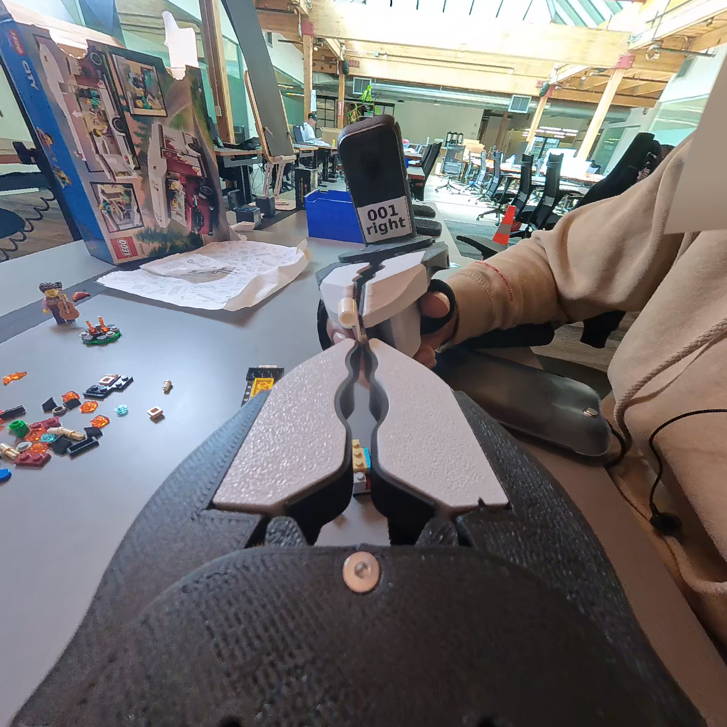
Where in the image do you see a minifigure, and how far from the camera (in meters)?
(59, 303), 0.321 meters

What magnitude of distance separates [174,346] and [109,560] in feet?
0.694

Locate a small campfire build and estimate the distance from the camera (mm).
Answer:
(100, 332), 315 mm

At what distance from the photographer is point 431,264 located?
0.170 meters

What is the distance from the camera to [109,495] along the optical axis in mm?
190

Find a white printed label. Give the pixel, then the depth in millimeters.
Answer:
(386, 220), 243 millimeters

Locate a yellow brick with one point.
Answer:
(261,383)

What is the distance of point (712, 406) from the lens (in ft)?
0.595

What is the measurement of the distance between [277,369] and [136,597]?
0.241 metres

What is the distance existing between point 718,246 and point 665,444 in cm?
13.8

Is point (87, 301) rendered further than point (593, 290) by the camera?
Yes

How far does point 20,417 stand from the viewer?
23.0 cm

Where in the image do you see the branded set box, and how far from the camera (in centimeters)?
(118, 157), 43.2 centimeters

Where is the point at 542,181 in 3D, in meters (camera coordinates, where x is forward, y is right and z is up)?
(3.567, 2.088, 2.128)

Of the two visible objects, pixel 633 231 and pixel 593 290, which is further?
pixel 593 290

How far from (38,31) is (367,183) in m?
0.444

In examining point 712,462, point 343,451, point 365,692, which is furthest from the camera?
point 712,462

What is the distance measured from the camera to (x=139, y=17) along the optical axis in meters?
4.346

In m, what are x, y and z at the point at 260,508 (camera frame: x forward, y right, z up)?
(0.063, -0.021, -0.030)

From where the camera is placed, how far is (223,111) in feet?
14.153

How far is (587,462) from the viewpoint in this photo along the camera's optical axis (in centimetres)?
24.7

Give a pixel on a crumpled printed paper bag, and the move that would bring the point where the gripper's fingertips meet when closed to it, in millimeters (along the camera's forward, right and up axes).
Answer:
(208, 271), offset (335, -243, 135)

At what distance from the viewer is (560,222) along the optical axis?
1.121 feet
